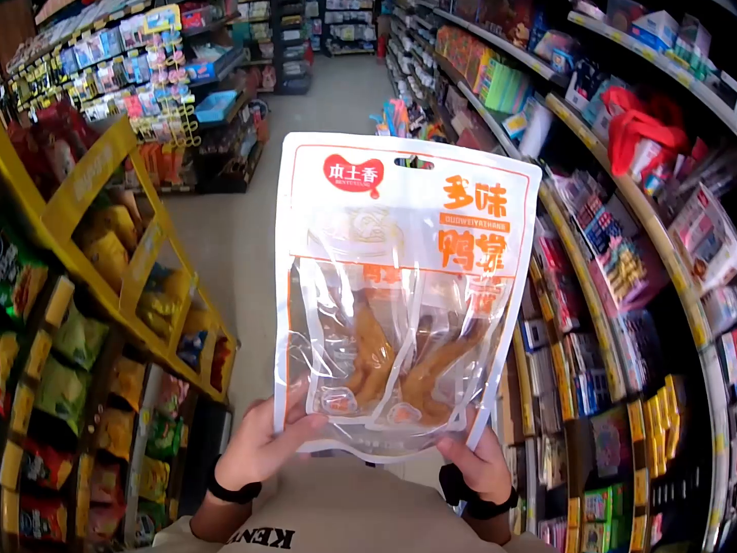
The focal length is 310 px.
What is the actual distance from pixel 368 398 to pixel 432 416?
6.2 centimetres

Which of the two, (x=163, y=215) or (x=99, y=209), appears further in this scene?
(x=163, y=215)

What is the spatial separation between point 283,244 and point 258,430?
0.15m

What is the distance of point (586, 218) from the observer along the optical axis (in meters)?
0.73

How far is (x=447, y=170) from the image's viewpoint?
21.1cm

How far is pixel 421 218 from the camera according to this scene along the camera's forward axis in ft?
0.70

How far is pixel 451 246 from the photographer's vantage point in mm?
214

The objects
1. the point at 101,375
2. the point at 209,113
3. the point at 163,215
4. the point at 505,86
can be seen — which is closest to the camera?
the point at 101,375

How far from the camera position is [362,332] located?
0.23 m

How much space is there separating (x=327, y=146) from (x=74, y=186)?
54.0 cm

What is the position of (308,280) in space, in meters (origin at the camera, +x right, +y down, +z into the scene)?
(-0.043, 0.003, 0.222)

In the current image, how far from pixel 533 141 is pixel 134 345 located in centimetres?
145.4

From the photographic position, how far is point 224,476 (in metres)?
0.22

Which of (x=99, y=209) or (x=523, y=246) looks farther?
(x=99, y=209)

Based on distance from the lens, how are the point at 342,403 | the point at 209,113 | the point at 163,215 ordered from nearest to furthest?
the point at 342,403
the point at 163,215
the point at 209,113

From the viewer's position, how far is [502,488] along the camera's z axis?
25.4 centimetres

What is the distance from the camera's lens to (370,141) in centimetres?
20.6

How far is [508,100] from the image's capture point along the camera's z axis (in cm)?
124.0

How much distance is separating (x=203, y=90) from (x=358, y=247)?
209.4 cm

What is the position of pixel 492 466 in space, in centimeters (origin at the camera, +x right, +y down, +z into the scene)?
(12.5, 18.1, 24.5)

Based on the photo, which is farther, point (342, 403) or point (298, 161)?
point (342, 403)

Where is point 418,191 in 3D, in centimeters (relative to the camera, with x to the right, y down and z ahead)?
(3.5, -5.8, 21.0)

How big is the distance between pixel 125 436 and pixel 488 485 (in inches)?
32.32
